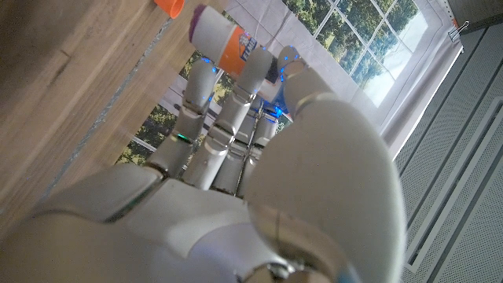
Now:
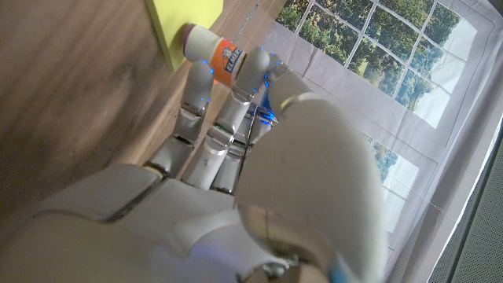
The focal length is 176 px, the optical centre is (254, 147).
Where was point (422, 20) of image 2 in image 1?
[388, 4]
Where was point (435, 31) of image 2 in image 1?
[395, 18]
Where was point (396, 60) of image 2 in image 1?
[359, 39]
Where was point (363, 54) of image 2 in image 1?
[332, 27]
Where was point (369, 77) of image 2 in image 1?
[333, 51]
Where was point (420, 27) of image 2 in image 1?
[384, 12]
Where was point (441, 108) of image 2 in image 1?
[385, 91]
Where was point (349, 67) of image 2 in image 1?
[317, 38]
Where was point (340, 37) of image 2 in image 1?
[314, 4]
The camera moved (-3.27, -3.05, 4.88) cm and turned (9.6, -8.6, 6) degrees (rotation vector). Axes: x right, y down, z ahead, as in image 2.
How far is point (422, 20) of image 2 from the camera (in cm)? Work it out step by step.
Same point in image 1: (388, 4)
Lens distortion: small, but non-square pixels can throw off triangulation
Estimated depth ≈ 61.3 cm
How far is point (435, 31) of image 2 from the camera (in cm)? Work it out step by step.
Same point in image 1: (395, 18)
Lens distortion: small, but non-square pixels can throw off triangulation
Estimated depth ≈ 61.7 cm
